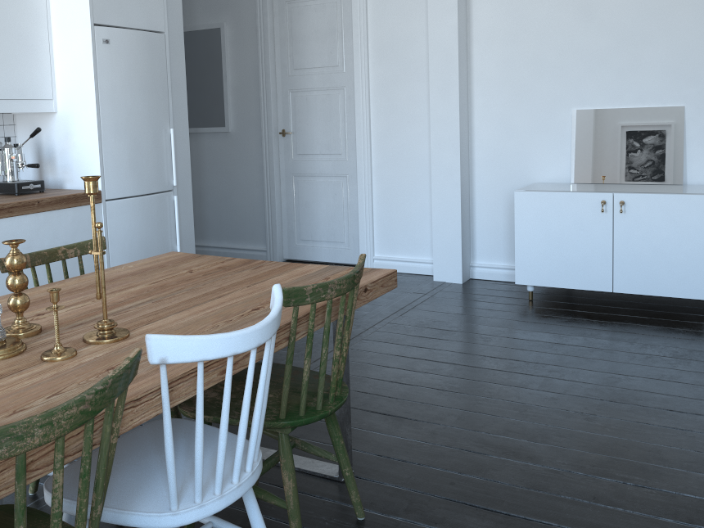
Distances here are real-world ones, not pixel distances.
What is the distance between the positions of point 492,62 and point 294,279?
130 inches

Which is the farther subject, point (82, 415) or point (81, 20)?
point (81, 20)

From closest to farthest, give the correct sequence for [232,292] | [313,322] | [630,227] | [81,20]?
[313,322]
[232,292]
[81,20]
[630,227]

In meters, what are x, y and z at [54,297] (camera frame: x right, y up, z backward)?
(-0.68, -0.08, -1.66)

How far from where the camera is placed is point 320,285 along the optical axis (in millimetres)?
1891

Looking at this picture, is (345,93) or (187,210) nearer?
(187,210)

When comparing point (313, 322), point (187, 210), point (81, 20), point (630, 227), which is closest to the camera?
point (313, 322)

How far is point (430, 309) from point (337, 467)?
218 centimetres

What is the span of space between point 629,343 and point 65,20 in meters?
3.57

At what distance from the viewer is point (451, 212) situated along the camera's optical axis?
527 centimetres

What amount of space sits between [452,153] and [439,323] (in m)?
1.42

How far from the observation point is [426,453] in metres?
2.75

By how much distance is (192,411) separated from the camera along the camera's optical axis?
2.05m

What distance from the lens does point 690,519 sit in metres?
2.30

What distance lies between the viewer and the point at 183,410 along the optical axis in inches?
81.2

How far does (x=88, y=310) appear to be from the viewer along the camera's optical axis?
209 centimetres

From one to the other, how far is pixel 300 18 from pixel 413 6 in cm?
105

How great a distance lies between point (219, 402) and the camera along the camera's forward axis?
2112 mm

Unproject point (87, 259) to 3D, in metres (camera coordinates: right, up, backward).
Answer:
(-1.48, 0.03, -4.01)

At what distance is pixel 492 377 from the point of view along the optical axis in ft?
11.4

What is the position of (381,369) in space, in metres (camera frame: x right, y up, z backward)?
(0.15, -0.52, -3.63)

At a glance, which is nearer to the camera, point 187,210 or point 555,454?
point 555,454

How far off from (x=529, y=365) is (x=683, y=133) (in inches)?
81.6
